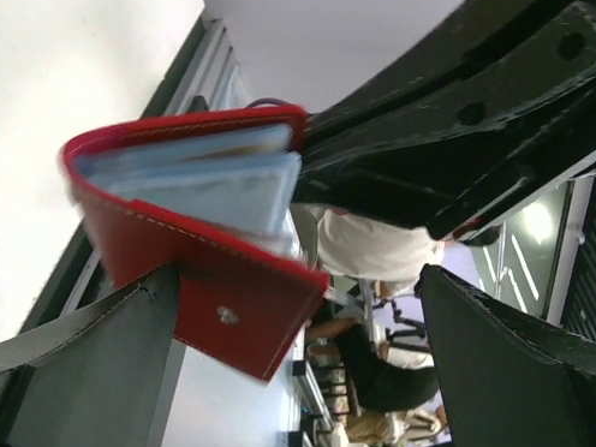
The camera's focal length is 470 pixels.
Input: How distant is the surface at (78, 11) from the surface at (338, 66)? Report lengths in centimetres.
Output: approx. 47.5 centimetres
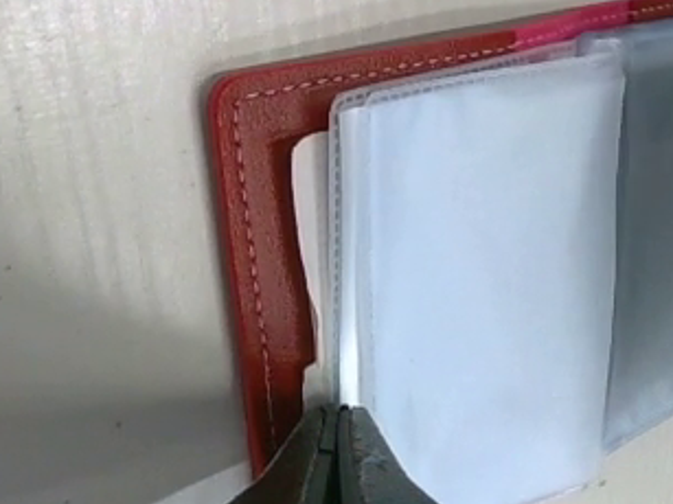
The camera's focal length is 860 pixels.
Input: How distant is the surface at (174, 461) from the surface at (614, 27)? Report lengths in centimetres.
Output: approx. 11.6 centimetres
